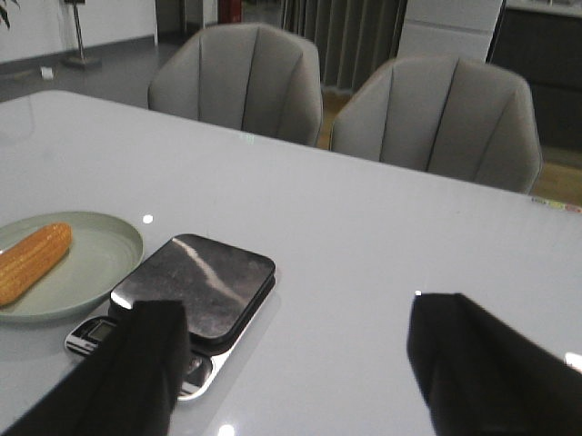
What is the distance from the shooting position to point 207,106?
4.175ft

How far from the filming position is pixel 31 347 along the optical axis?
0.434 metres

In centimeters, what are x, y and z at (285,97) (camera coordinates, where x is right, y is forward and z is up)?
(-0.9, 119.6, 29.3)

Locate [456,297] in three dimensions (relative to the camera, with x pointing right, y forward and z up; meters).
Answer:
(0.040, 0.106, -0.021)

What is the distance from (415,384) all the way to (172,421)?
0.228 m

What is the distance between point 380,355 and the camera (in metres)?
0.465

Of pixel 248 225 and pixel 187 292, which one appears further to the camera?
pixel 248 225

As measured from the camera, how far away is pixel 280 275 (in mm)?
565

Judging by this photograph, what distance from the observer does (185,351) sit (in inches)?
4.19

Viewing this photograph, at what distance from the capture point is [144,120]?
1008mm

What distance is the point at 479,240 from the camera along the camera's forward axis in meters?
0.684

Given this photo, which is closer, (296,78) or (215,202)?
(215,202)

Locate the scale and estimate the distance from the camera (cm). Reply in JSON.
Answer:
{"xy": [195, 286], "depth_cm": 47.3}

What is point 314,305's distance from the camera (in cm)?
52.2

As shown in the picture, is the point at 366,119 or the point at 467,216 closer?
the point at 467,216

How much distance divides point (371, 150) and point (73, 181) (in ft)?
2.333

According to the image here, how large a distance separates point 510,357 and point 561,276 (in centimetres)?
63.7

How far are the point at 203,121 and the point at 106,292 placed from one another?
0.884 meters
